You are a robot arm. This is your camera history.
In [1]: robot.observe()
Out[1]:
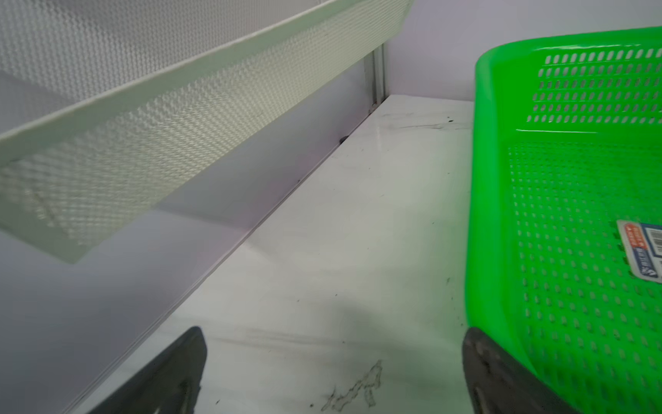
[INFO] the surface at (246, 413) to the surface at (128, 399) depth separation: 12.0 centimeters
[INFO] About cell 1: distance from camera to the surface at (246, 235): 31.8 centimeters
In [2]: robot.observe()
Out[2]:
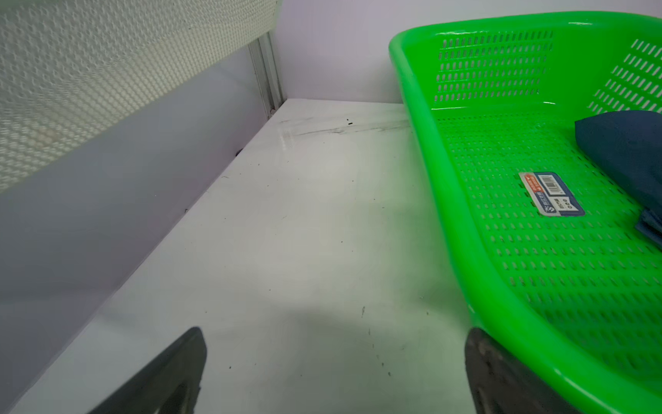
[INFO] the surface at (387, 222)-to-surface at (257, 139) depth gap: 14.2 centimeters
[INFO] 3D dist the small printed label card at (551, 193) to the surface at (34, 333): 43.6 centimeters
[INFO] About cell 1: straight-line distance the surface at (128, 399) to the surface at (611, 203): 34.9 centimeters
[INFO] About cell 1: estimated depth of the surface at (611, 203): 22.9 centimeters
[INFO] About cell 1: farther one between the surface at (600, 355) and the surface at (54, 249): The surface at (600, 355)
